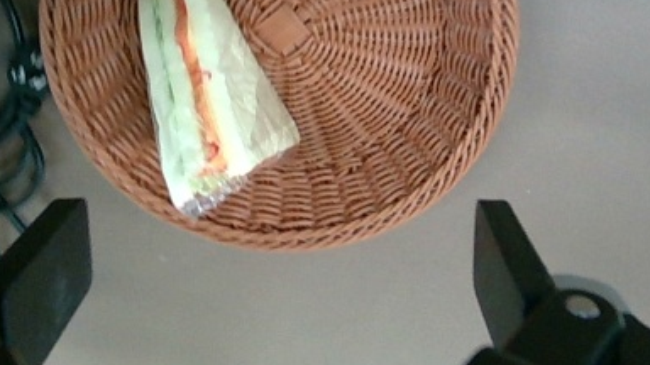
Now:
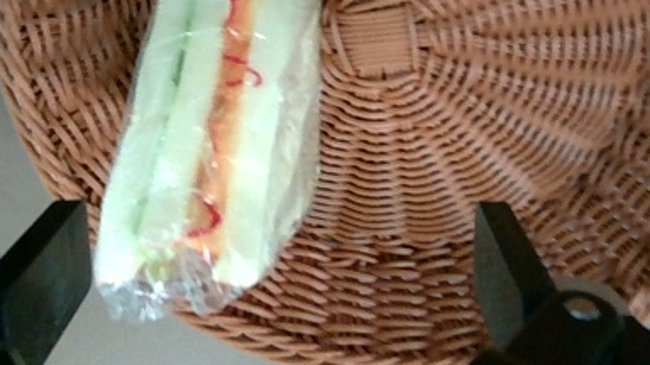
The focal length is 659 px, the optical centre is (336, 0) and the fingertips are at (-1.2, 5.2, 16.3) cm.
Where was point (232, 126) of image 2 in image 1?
[205, 102]
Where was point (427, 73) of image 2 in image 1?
[318, 40]
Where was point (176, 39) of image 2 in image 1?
[163, 77]
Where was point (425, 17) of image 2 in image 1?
[296, 4]
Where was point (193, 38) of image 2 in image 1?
[170, 73]
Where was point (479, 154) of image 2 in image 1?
[359, 92]
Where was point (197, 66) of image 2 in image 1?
[178, 85]
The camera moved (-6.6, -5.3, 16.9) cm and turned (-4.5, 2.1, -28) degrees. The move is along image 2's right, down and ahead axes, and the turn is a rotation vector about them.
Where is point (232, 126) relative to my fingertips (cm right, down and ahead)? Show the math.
Match in image 1: (205, 102)
Lens distortion: small
Without the rotation = (205, 102) rotated by (4.5, -2.1, 28) degrees = (161, -27)
Disparity in y = -27 - 126 = -153 px
Pixels from centre = -27 - 0 = -27 px
Depth = (focal length * move down - pixels from centre * move ahead) / disparity = (659 * (-5.3) - (-27) * 16.9) / (-153) = (-3492.7 - (-456.3)) / (-153) = -3036.4 / (-153) = 19.8 cm
Right of the camera = (x - centre x) * depth / focal length = (232 - 336) * 19.8 / 659 = -3.1 cm
Down from the camera = (y - centre y) * depth / focal length = (126 - 0) * 19.8 / 659 = 3.8 cm
From the fingertips = (right, down, depth) - fingertips = (-3.1, 3.8, 19.8) - (-1.2, 5.2, 16.3) = (-1.9, -1.4, 3.5) cm
Is that point where the fingertips would close? no
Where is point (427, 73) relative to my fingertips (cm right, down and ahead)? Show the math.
Match in image 1: (318, 40)
Lens distortion: small
Without the rotation = (318, 40) rotated by (4.5, -2.1, 28) degrees = (290, -29)
Disparity in x = 290 - 427 = -137 px
Pixels from centre = 290 - 336 = -46 px
Depth = (focal length * move right - pixels from centre * move ahead) / disparity = (659 * (-6.6) - (-46) * 16.9) / (-137) = (-4349.4 - (-777.4)) / (-137) = -3572 / (-137) = 26.1 cm
Right of the camera = (x - centre x) * depth / focal length = (427 - 336) * 26.1 / 659 = 3.6 cm
Down from the camera = (y - centre y) * depth / focal length = (73 - 0) * 26.1 / 659 = 2.9 cm
From the fingertips = (right, down, depth) - fingertips = (3.6, 2.9, 26.1) - (-1.2, 5.2, 16.3) = (4.8, -2.3, 9.8) cm
Is that point where the fingertips would close? no
